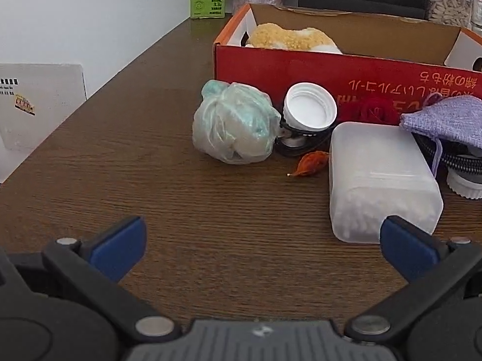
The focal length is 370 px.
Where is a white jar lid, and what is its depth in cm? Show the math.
Pixel: (310, 107)
Edges: (283, 105), (337, 112)
Apparent size = sqrt((337 - 283)^2 + (112 - 105)^2) = 54 px
Real size ≈ 4.3 cm
Depth = focal length * real size / apparent size = 370 * 4.3 / 54 = 29.5 cm
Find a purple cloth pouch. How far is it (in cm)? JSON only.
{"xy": [474, 129], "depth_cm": 23.9}
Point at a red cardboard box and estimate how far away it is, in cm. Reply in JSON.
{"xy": [376, 84], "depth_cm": 31.1}
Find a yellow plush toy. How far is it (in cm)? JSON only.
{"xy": [292, 38], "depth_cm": 40.3}
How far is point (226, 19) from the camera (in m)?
0.74
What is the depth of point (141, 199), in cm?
24.2
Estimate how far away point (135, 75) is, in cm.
44.7
